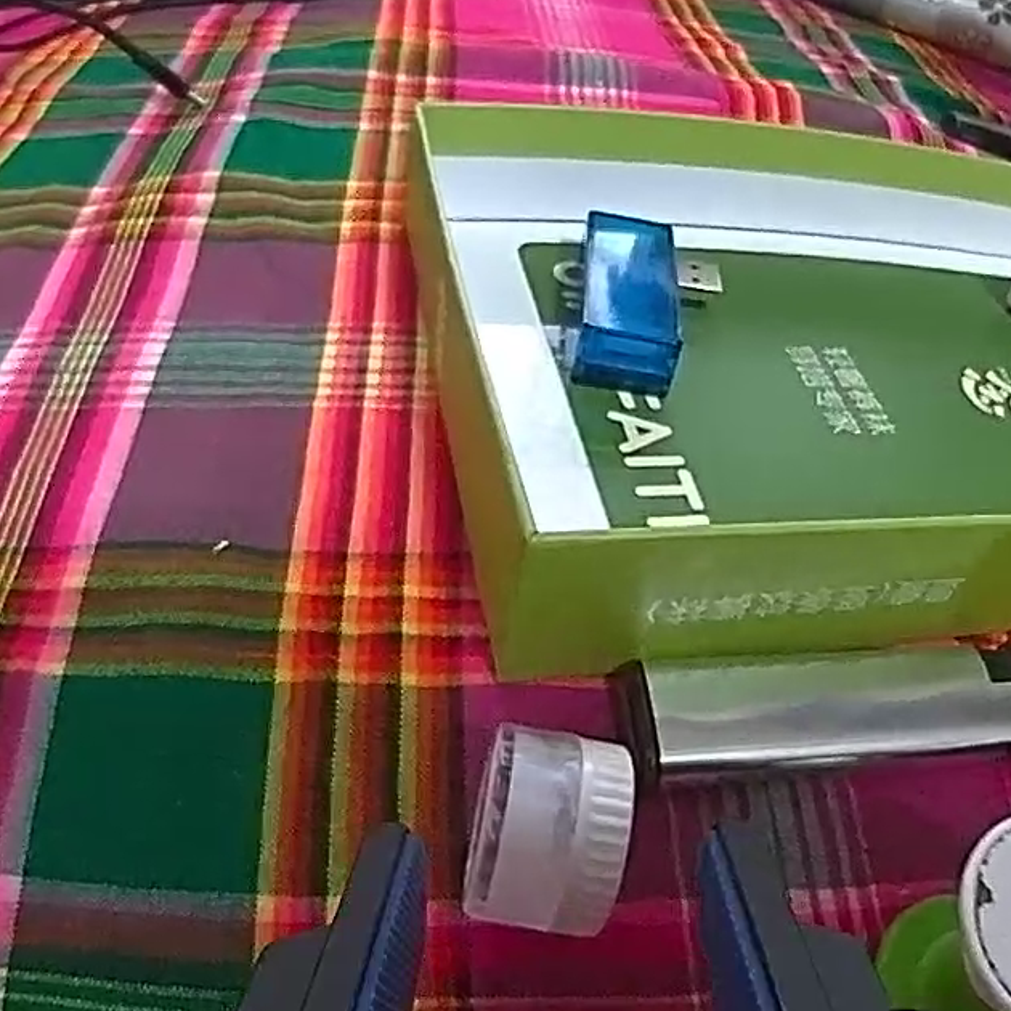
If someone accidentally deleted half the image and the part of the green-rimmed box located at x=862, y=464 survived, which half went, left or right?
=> Left.
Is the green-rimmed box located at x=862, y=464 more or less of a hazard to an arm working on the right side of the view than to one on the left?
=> More.
